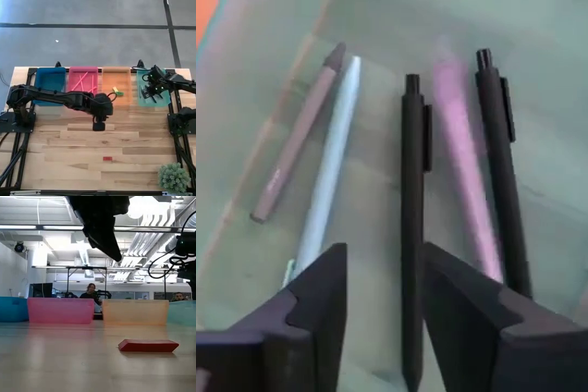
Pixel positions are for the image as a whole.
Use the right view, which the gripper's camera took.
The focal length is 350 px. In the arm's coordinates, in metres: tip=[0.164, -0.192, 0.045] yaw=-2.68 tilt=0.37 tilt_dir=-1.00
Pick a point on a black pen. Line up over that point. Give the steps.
Black pen: at (412, 207)
Spot straight below the gripper: (381, 237)
Error right in the picture: about 0.014 m
Error up in the picture: about 0.014 m
Picture right, in the arm's axes = (cos(yaw), sin(yaw)) = (cos(-2.68), sin(-2.68)) = (-0.895, -0.445)
Picture up, in the arm's axes = (-sin(yaw), cos(yaw)) = (0.445, -0.895)
Move = error right * picture right + error up * picture up = 0.014 * (-0.895, -0.445) + 0.014 * (0.445, -0.895) = (-0.006, -0.019) m
Target = tip + move = (0.164, -0.192) + (-0.006, -0.019) = (0.158, -0.211) m
Length of the move = sqrt((-0.006)^2 + (-0.019)^2) = 0.01992 m
Lined up already (within 0.02 m)? 0.01992 < 0.02, so yes
